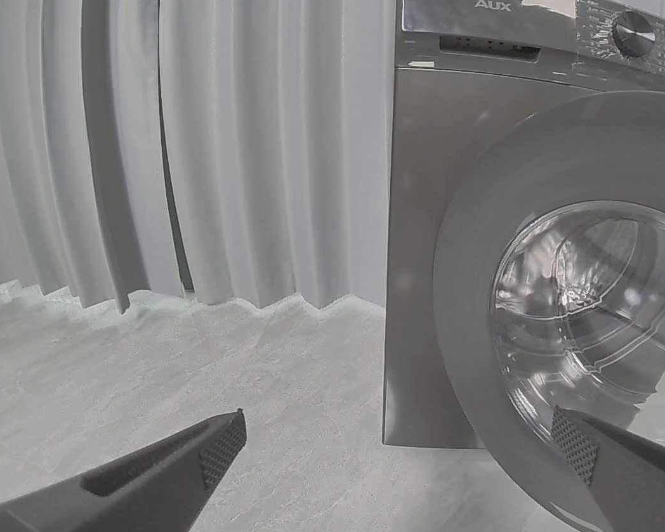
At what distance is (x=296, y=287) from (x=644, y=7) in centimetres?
149.1

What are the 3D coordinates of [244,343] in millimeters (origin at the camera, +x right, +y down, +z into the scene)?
(-277, 241, 1027)

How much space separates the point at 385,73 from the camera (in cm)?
78.9

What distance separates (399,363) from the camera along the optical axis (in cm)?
53.7

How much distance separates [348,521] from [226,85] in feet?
3.635

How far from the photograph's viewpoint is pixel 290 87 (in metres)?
0.875

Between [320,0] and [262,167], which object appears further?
[262,167]

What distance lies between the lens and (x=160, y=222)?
3.567ft

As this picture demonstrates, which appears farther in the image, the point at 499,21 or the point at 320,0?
the point at 320,0

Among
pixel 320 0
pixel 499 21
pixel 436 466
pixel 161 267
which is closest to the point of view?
pixel 499 21

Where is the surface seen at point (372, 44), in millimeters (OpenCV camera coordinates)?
(89, -590, 768)

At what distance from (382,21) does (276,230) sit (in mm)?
710

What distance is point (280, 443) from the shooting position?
70.5cm

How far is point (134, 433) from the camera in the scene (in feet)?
2.355

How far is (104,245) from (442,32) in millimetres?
1148

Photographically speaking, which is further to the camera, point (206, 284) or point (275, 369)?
point (206, 284)

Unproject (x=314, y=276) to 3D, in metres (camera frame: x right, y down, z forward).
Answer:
(-0.061, 0.034, 1.115)

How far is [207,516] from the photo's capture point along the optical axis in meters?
0.548

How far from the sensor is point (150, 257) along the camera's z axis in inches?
45.58

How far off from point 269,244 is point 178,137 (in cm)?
44.7

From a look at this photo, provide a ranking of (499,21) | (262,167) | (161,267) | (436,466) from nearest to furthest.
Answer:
(499,21), (436,466), (262,167), (161,267)

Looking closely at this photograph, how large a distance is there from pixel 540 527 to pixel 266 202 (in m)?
1.096

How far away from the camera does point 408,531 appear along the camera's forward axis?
501 millimetres
